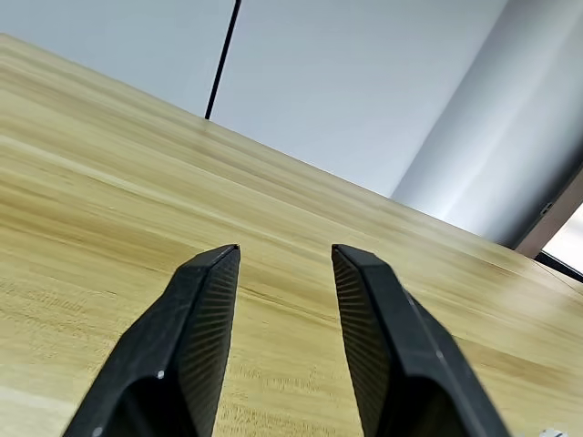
the surface at [89, 288] compared to the surface at [29, 191], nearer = The surface at [89, 288].
Euclidean the surface at [89, 288]–the surface at [210, 398] = 0.138 m.
the surface at [278, 275] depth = 0.248 m.
the surface at [131, 230] distance to camera = 0.224 m.
distance from the surface at [131, 230] to the surface at [278, 275] = 0.126 m.
